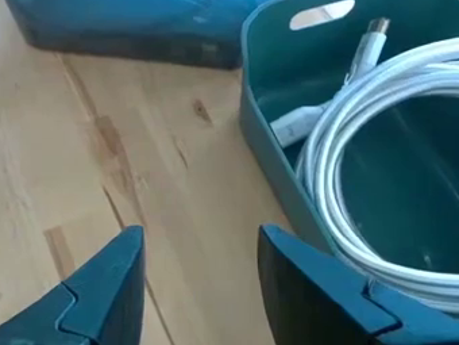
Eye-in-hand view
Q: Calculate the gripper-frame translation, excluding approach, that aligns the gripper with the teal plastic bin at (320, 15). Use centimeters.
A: 8.7 cm to the right, 5.4 cm up
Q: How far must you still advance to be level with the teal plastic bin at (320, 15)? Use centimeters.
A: 20.4 cm
